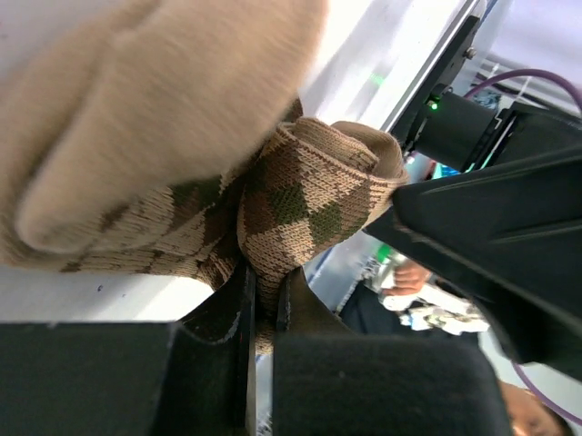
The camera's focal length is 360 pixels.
How far into the scene is the surface at (559, 49), counting from the camera? I need it in centimeters. No need to be exact.
51
Please tell me the depth of the surface at (572, 191) as seen from the camera. I need it in centimeters. No need to be exact.
12
Based on this photo, what's the distance between the surface at (201, 244) and the surface at (456, 258)? I need it in centimeters. No need to be exact.
9
Judging from the image, how far is the surface at (572, 191) from the surface at (294, 147)? I need it in centimeters. No need to be exact.
9
